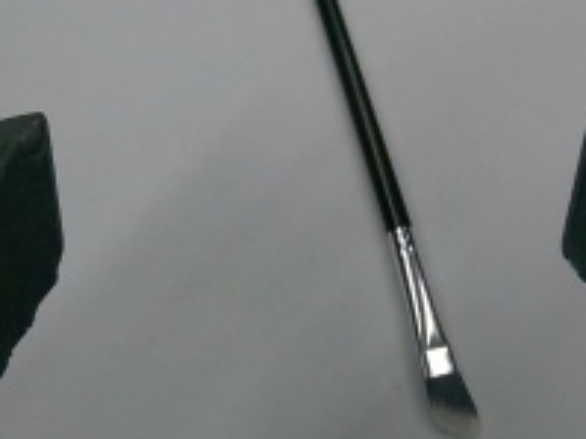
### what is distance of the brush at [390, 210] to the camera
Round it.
roughly 19 cm

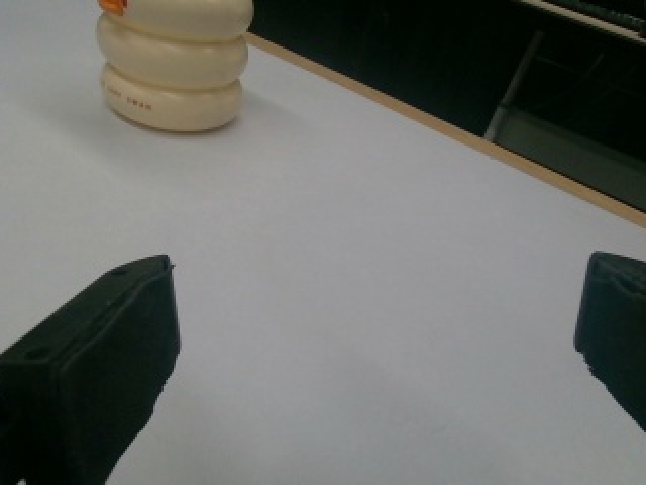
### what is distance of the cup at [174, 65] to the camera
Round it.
roughly 29 cm

